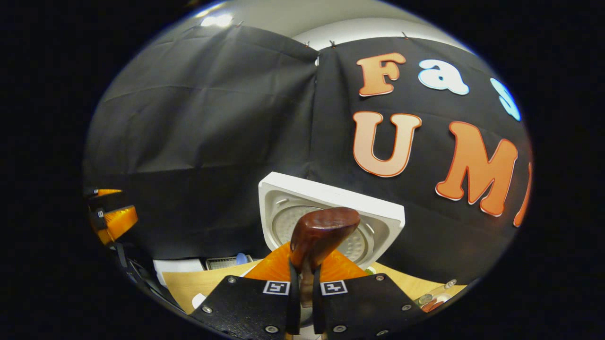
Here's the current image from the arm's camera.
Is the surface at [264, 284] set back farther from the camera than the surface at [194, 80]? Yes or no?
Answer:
no
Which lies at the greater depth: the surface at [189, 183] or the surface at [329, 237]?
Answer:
the surface at [189, 183]
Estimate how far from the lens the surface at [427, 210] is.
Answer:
41.0 centimeters
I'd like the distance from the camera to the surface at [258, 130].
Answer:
89.0 centimeters
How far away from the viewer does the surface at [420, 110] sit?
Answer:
40.9 centimeters
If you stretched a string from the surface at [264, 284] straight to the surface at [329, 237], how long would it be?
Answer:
5.0 centimeters
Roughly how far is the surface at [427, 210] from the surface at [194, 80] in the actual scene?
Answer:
135.2 centimeters
